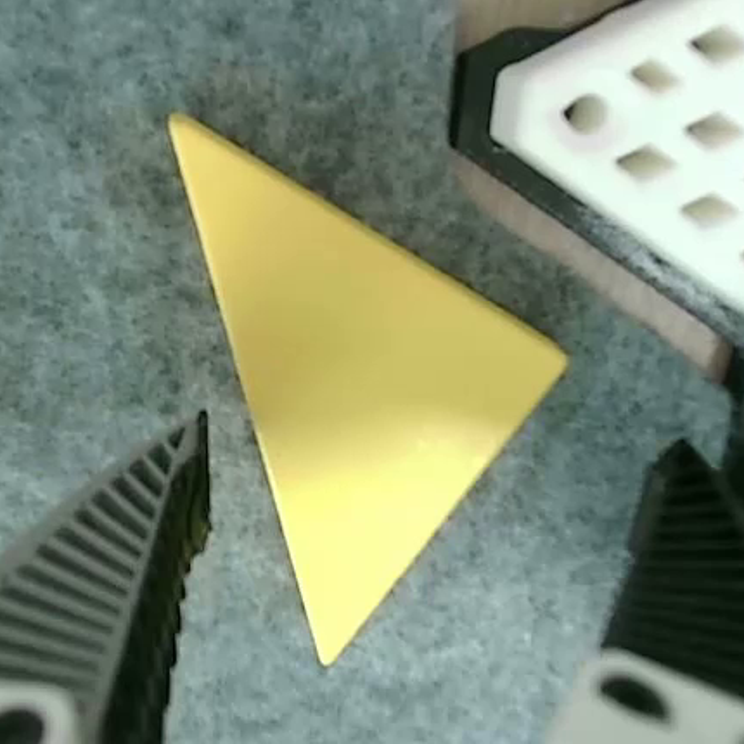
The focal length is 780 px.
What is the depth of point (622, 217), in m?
0.105
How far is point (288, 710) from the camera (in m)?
0.152
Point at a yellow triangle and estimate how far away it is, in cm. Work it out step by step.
Pixel: (390, 381)
Edges: (245, 391), (508, 316)
Size in pixels = √((508 − 245)² + (391 − 316)²) = 273 px
True size ≈ 4.2 cm
Distance from the camera = focal length × true size ÷ size in pixels = 780 × 4.2 ÷ 273 = 12.0 cm
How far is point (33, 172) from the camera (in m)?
0.118
